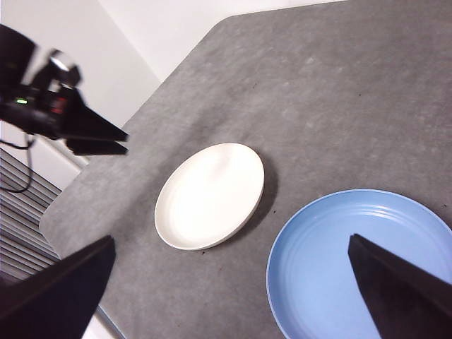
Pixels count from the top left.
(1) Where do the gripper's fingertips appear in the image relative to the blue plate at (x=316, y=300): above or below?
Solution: above
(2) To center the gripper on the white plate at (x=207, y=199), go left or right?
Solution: left
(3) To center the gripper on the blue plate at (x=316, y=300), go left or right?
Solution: right
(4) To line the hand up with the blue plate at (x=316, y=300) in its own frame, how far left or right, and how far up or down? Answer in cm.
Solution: 9.1 cm right and 18.9 cm down
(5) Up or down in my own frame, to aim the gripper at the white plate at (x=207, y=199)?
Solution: down
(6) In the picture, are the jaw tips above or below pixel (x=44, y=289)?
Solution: above
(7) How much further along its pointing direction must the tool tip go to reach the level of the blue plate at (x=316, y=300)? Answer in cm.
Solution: 16.9 cm
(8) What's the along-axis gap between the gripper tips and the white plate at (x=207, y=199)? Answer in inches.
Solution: 14.2 in
